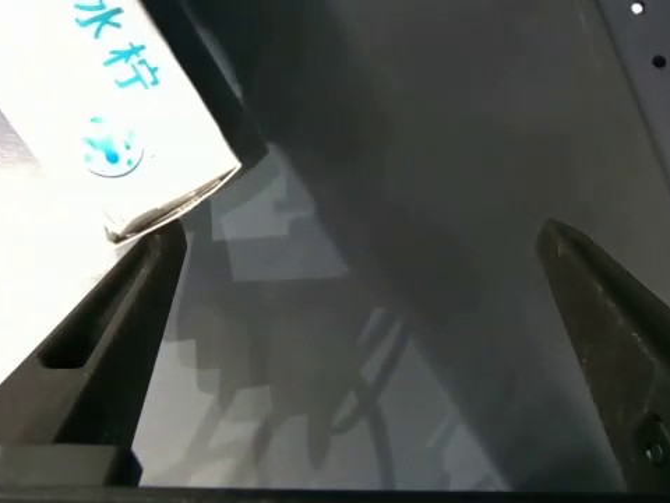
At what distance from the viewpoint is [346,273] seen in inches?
6.63

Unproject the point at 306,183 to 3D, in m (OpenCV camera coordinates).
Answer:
(-0.010, -0.024, 0.160)

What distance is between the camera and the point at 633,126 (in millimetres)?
197

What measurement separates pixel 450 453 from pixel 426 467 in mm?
12

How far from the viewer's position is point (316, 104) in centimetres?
15.8

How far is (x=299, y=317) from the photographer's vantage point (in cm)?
16.3

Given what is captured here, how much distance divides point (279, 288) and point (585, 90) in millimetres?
150

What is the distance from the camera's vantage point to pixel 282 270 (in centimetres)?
15.9

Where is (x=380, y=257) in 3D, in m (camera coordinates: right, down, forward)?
(0.017, 0.002, 0.173)

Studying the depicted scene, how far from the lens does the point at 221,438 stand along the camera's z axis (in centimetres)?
15.7

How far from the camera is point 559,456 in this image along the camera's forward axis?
0.220m

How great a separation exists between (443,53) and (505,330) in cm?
11.7

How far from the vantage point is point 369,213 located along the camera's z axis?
6.68 inches

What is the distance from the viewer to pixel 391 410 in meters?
0.181

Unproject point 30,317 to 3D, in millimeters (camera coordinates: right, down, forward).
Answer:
(-95, 21, 139)

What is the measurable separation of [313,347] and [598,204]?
14.2 centimetres

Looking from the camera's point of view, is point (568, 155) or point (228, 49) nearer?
point (228, 49)

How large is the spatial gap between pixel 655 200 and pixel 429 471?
15.7 centimetres

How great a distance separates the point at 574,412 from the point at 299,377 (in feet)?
0.465

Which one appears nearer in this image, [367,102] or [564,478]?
[367,102]

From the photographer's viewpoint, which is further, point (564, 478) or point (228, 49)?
point (564, 478)
